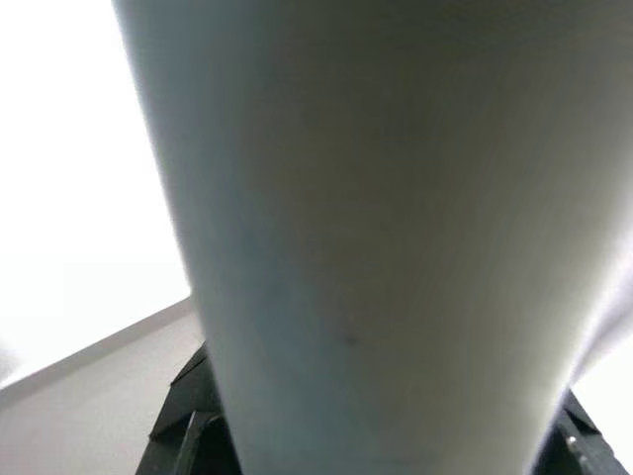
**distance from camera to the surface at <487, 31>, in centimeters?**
10.4 cm or so.

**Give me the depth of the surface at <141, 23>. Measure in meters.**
Estimated at 0.082 m.

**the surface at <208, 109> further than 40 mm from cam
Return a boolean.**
True

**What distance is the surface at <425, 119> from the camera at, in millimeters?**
Somewhere near 109 mm.

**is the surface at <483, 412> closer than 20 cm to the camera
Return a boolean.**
True

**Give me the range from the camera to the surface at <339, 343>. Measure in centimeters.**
About 12.4 cm.

